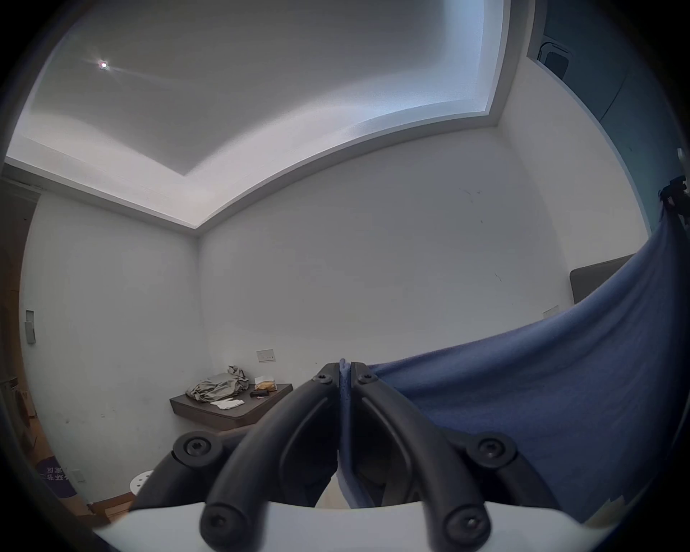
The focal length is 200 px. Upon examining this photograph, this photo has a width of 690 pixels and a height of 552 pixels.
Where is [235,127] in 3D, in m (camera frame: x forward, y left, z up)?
(1.171, 0.868, 1.179)

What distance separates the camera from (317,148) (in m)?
1.480

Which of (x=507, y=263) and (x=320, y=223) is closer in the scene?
(x=507, y=263)

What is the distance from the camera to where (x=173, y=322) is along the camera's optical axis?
1410 mm

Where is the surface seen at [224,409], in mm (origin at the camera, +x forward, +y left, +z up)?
(967, 769, -842)

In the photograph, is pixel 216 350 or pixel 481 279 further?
pixel 216 350

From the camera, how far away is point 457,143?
126.0 centimetres

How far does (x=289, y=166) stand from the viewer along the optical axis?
1472 millimetres

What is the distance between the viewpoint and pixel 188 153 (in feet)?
3.929

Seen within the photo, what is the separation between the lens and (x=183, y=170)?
132.1 cm

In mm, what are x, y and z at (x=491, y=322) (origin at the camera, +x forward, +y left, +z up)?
(1091, -955, -300)

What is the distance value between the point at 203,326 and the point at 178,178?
4.947 feet

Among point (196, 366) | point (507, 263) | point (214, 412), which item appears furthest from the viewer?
point (196, 366)

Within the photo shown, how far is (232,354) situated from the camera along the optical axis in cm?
161.2

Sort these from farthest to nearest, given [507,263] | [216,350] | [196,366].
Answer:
1. [216,350]
2. [196,366]
3. [507,263]

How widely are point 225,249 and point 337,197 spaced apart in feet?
3.901

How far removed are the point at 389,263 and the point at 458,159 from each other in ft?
3.309

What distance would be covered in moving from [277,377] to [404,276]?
125.2cm

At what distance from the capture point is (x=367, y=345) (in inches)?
51.50

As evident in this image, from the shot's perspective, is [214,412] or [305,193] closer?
[214,412]

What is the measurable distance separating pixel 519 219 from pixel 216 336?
2.768 meters

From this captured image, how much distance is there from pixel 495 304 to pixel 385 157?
134.5 centimetres

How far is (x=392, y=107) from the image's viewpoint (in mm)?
1323
